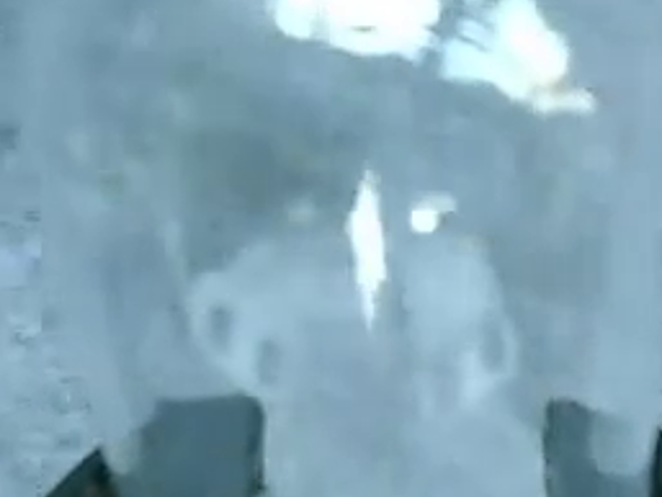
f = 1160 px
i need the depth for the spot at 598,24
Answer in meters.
0.149 meters
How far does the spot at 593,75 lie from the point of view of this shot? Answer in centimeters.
14.8 centimeters
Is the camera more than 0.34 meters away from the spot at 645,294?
Nope
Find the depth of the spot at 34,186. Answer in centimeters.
16.4 centimeters
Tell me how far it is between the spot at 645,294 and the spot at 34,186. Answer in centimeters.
8.7 centimeters
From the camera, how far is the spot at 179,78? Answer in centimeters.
14.6 centimeters
